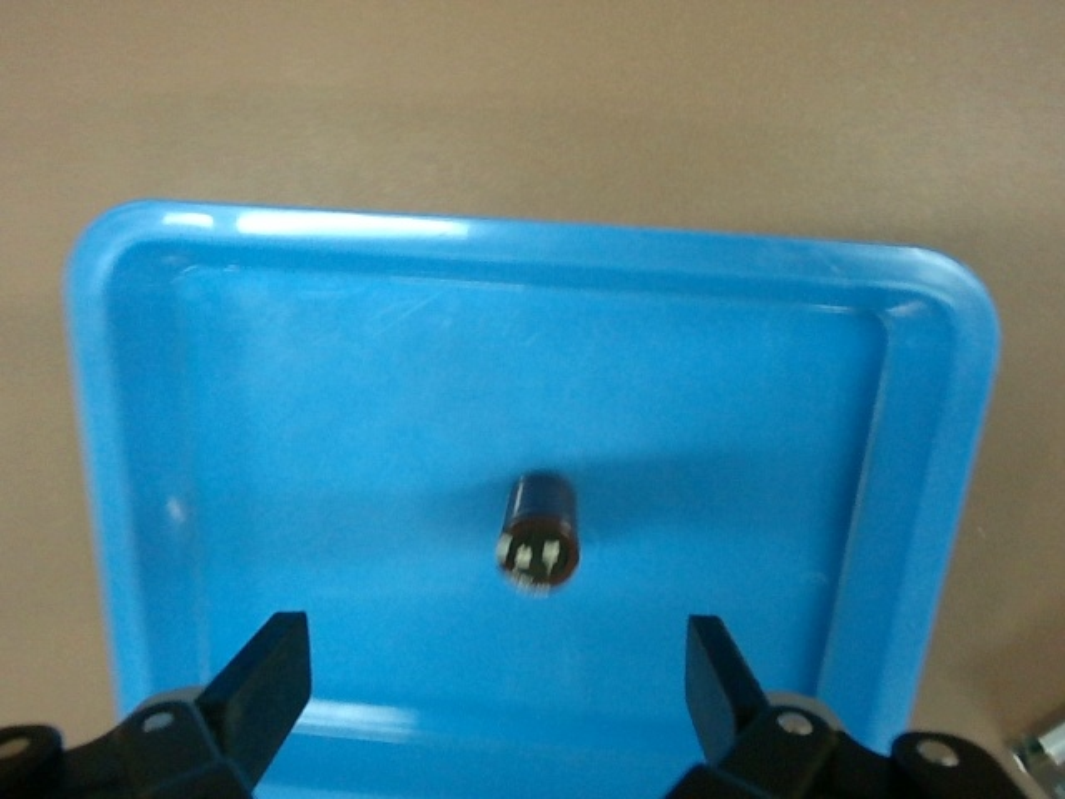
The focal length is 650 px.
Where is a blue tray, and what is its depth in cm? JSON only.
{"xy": [498, 248], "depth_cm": 22.3}
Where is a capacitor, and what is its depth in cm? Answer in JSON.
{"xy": [539, 533], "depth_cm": 22.6}
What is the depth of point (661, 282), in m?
0.24
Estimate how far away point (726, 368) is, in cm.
25.9
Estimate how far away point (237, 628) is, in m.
0.30
